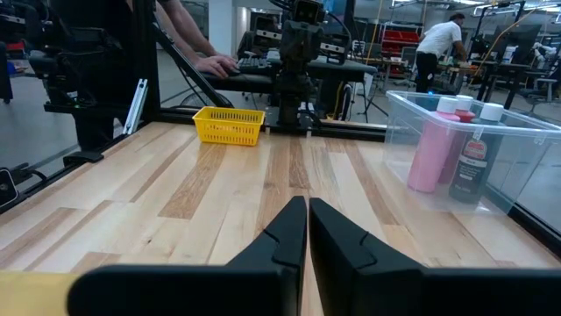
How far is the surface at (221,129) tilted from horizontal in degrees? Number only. 87
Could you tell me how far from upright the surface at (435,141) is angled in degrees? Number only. 14
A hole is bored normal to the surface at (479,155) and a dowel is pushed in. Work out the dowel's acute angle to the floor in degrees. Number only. 15
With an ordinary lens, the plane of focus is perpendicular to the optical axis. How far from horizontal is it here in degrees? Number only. 66
